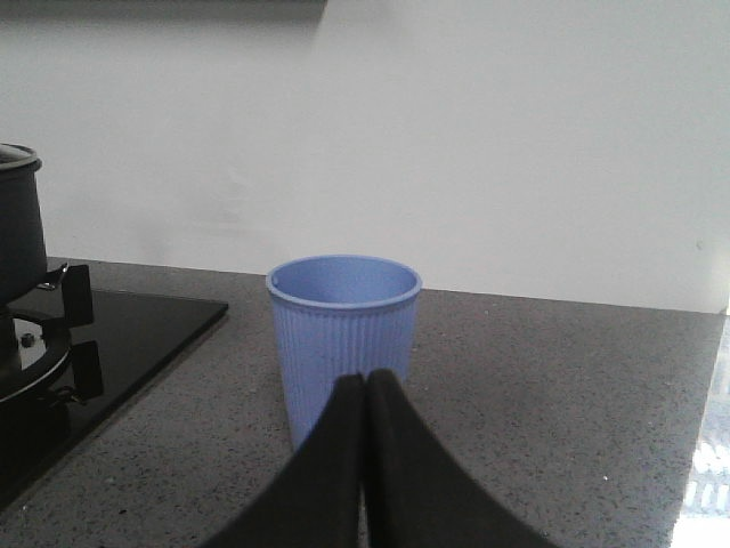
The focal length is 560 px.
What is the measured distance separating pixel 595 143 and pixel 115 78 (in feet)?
1.608

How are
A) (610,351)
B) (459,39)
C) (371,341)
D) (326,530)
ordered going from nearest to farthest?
(326,530), (371,341), (610,351), (459,39)

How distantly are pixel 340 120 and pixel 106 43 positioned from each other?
0.257 metres

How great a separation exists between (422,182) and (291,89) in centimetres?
16.3

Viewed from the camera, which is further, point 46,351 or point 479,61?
point 479,61

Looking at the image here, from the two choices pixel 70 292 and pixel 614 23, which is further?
pixel 614 23

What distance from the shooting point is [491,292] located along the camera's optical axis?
586 millimetres

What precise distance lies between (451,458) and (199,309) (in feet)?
1.492

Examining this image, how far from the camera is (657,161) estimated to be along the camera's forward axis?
1.698 ft

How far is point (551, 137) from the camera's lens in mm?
531

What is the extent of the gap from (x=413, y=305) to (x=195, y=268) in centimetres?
41.2

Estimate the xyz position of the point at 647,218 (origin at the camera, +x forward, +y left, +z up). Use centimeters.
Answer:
(53.4, -26.3, 4.1)

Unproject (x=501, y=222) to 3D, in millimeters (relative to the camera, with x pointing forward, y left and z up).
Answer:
(563, -133, 41)

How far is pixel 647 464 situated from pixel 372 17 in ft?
1.442

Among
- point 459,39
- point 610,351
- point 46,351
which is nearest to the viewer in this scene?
point 46,351

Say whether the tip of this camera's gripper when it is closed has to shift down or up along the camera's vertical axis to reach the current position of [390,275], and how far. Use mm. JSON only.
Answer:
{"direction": "up", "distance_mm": 24}

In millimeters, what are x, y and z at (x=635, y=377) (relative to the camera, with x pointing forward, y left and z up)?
(425, -201, -87)

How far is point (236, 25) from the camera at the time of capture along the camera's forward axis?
22.10 inches

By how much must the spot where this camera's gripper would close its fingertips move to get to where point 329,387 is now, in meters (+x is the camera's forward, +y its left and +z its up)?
(0.154, 0.020, -0.029)

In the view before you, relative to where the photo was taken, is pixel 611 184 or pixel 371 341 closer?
pixel 371 341

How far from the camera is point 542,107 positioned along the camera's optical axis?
52.6cm

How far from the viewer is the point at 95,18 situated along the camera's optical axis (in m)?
0.579

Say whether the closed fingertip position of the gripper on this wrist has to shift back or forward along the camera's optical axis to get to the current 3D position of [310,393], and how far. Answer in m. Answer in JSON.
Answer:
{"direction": "forward", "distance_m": 0.159}

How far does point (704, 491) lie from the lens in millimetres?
305

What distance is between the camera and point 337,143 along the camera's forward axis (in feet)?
1.885

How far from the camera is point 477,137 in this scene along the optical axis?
54.6cm

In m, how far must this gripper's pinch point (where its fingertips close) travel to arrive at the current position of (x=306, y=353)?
0.153
